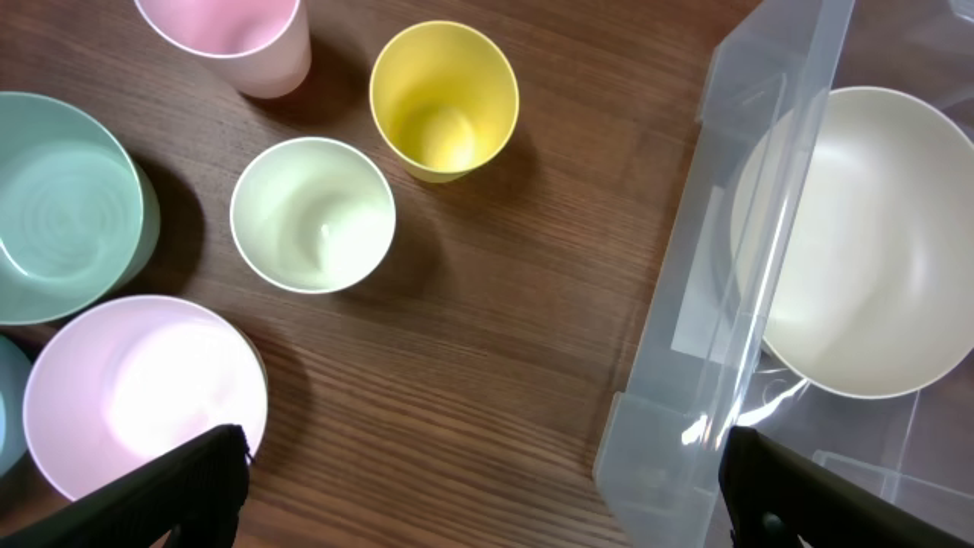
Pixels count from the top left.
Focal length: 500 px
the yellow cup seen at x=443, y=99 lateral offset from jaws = 0.029 meters to the left
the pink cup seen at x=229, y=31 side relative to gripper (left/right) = Left
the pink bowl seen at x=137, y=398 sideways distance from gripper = 0.216 meters to the left
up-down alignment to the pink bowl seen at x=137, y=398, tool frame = 0.129 meters down
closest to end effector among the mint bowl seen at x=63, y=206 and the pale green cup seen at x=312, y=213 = The pale green cup
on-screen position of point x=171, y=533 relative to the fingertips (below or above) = Below
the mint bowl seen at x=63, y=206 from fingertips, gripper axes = 0.258 meters to the left; 0.021 meters down; 0.214 meters forward
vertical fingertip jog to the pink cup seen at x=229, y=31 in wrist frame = 0.074 meters up
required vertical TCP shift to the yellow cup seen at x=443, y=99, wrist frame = 0.033 meters up
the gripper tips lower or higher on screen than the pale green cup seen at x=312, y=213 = Lower
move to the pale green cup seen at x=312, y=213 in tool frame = 0.112 meters to the left; 0.032 meters down; 0.230 meters forward
